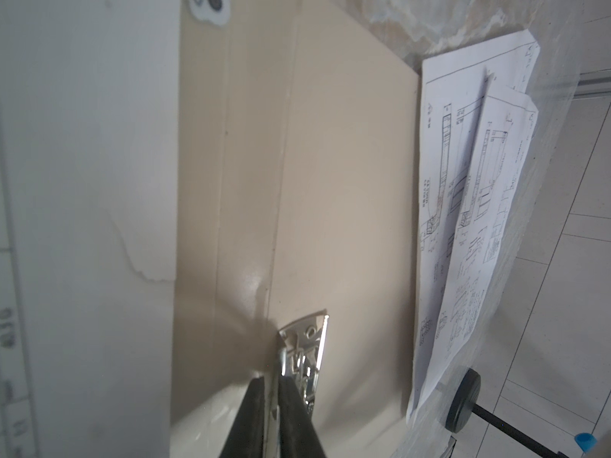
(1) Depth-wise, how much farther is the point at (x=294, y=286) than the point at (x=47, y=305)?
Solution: 5.4 centimeters
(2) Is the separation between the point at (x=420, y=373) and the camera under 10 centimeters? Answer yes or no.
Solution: no
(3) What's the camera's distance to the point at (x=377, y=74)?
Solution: 11.0 centimeters
